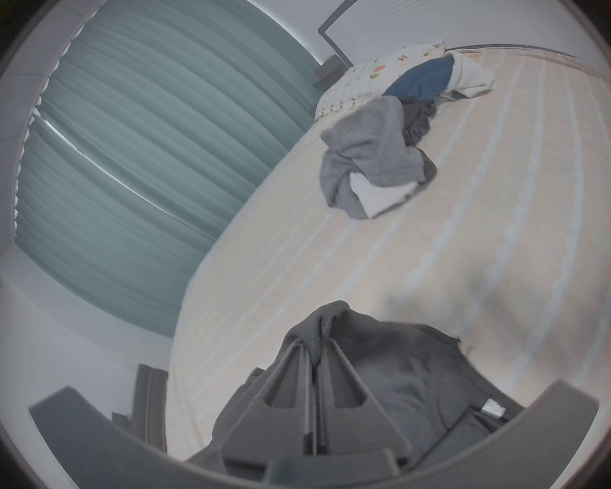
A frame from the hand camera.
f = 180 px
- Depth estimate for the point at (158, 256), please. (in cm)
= 142.5
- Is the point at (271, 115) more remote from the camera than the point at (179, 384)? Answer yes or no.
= yes
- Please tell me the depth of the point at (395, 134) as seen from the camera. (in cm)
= 21.5
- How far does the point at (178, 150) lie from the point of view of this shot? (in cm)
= 110.8
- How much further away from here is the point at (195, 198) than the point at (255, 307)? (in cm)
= 89.9
